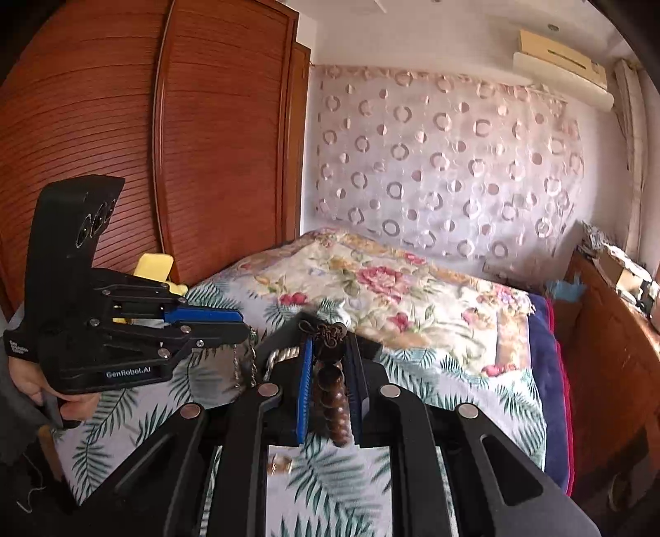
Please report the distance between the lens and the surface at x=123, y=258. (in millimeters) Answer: 709 mm
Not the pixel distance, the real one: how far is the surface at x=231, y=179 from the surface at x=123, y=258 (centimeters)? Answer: 59.0 cm
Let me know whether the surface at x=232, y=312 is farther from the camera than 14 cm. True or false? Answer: True
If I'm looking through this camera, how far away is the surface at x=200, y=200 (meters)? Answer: 0.927 m
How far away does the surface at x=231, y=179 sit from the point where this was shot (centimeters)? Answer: 103.5 cm
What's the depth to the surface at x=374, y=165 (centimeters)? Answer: 193.2 cm
